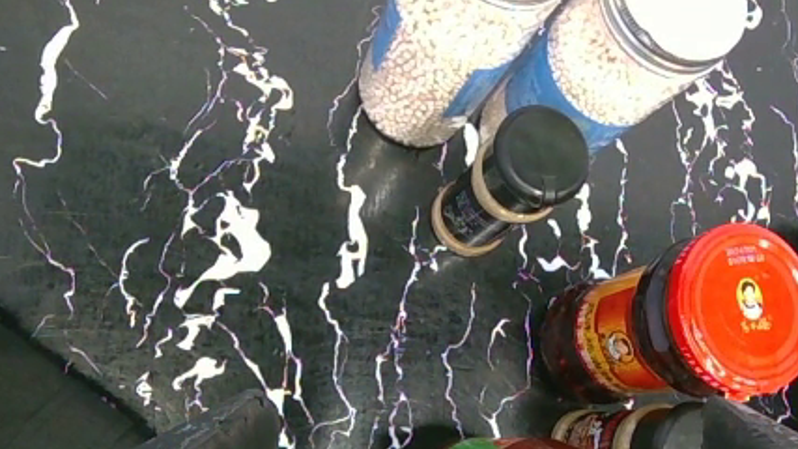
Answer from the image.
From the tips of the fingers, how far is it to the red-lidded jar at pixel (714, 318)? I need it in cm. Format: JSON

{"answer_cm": 14.5}

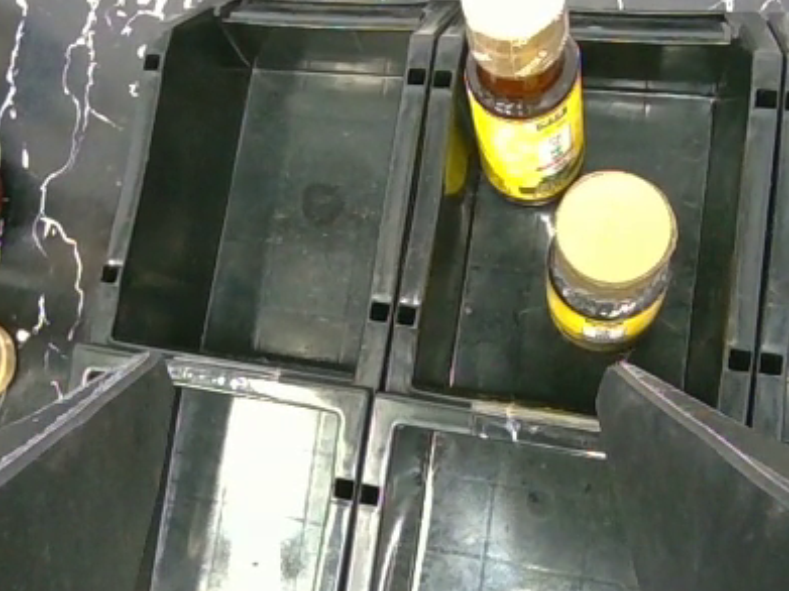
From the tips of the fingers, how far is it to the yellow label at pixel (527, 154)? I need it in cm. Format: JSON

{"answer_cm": 16.1}

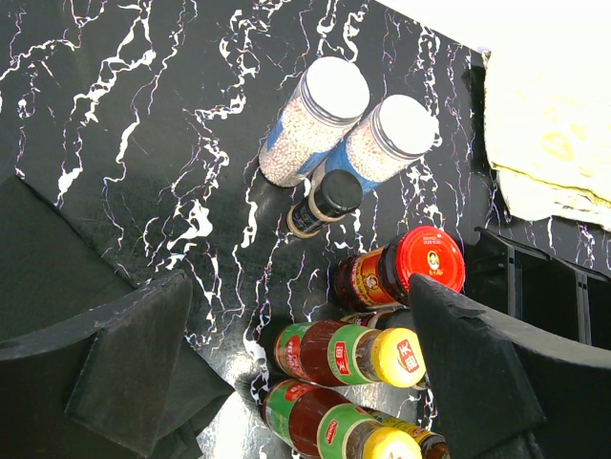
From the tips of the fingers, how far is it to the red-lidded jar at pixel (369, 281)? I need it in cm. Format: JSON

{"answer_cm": 20.9}

